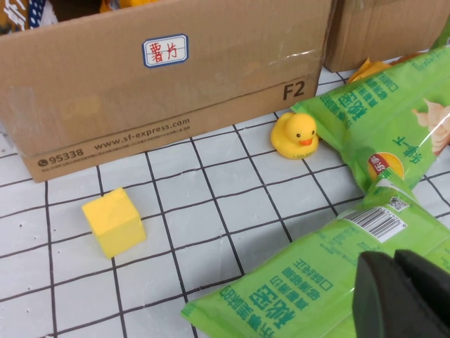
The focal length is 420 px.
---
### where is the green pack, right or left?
right

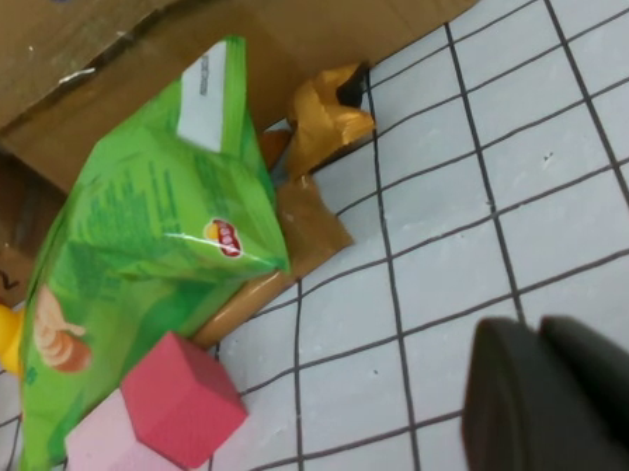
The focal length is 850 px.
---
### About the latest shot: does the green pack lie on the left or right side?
left

